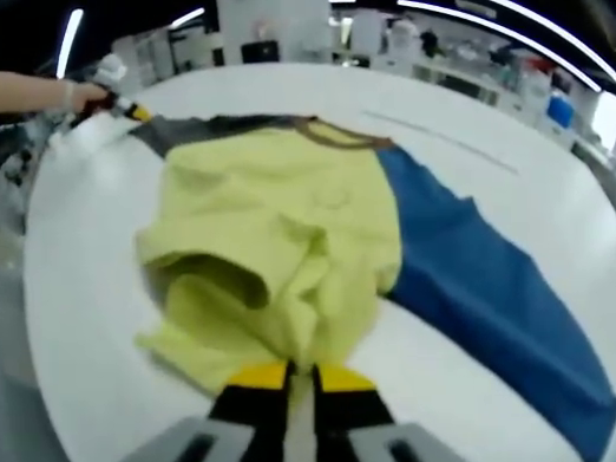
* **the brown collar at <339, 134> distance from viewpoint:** 0.313 m.
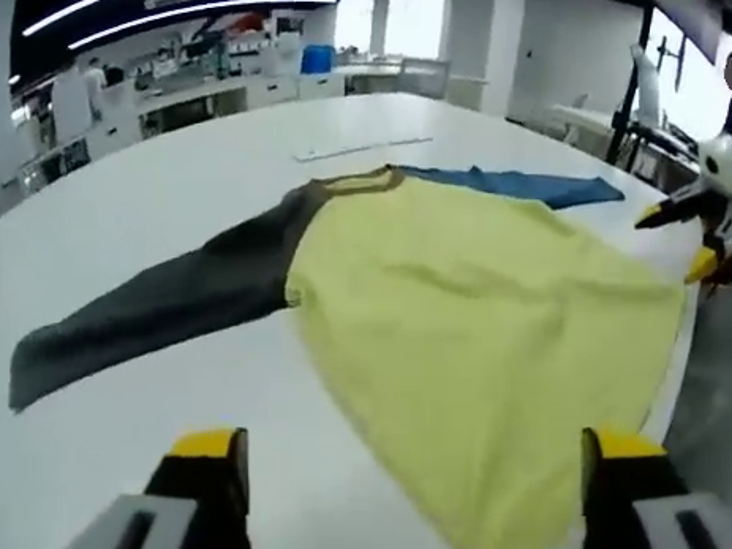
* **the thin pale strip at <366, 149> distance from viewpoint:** 0.582 m.
